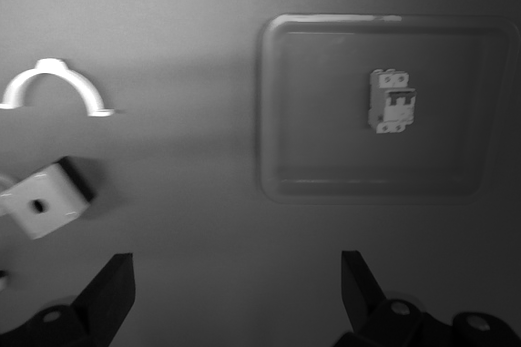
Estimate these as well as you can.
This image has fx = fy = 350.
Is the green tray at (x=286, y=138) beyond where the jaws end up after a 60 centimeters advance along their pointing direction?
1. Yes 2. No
2.

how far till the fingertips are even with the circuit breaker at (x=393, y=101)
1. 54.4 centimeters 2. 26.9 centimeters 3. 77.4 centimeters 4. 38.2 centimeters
2.

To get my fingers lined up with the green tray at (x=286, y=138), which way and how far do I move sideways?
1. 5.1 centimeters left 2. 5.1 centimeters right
2.

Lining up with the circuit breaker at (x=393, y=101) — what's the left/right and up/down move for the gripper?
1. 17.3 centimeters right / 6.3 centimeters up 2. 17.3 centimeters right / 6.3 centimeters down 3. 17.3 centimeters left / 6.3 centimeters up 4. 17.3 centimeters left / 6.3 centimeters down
1.

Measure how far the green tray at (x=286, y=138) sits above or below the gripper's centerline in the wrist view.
0.6 centimeters up.

